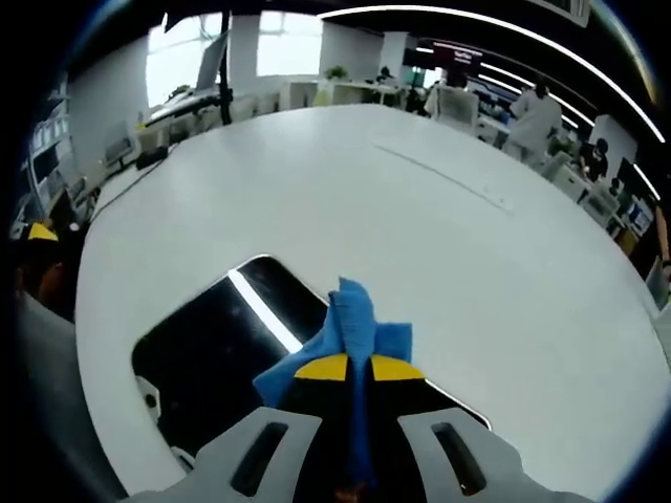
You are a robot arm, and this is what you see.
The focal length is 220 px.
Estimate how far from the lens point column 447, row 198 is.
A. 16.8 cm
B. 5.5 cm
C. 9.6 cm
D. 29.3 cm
D
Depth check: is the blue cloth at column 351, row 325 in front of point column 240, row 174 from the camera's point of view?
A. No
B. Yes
B
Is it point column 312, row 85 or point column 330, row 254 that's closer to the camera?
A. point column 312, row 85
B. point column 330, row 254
B
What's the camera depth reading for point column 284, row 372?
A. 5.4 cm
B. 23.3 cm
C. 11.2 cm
C
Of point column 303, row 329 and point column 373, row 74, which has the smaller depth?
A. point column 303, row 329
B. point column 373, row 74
A
